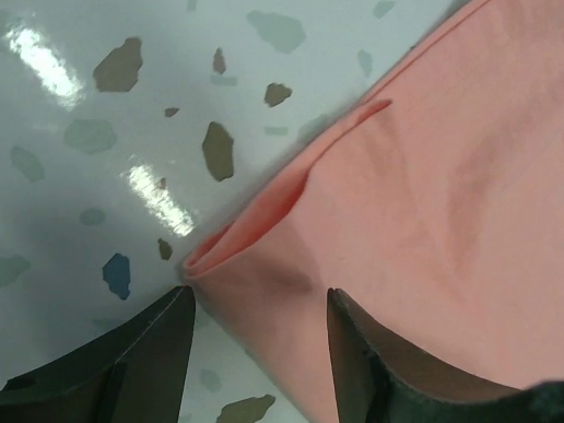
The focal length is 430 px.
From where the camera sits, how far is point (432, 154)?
0.211m

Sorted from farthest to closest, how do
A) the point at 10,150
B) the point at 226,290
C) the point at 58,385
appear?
the point at 226,290 → the point at 10,150 → the point at 58,385

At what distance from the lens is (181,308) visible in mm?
126

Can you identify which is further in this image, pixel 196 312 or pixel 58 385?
pixel 196 312

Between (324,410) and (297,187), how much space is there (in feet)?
0.336

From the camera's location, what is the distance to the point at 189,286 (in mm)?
141

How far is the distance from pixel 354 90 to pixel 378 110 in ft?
0.051

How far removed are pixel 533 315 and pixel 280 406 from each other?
19.7 centimetres

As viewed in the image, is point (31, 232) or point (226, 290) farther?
point (226, 290)

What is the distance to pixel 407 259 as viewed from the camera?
0.680ft

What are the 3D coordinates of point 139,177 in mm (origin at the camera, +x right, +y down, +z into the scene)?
(-48, -11, 143)

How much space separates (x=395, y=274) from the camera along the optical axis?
20.4cm

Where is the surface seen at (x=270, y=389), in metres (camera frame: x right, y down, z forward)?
(-0.005, 0.076, 0.178)

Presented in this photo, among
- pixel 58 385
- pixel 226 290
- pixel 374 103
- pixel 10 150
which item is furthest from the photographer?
pixel 374 103

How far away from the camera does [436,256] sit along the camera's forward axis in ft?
0.718

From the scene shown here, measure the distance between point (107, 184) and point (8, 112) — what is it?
0.110ft

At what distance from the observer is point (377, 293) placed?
19.8 cm

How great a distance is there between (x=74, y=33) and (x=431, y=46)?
156 mm

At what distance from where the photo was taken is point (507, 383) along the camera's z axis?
27.2 cm

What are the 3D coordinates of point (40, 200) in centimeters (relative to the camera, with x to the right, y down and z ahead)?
(-7.3, -0.3, 12.9)

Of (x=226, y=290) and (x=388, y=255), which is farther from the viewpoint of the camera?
(x=388, y=255)

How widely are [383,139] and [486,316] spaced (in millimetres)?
141

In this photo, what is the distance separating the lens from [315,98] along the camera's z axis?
6.93 inches
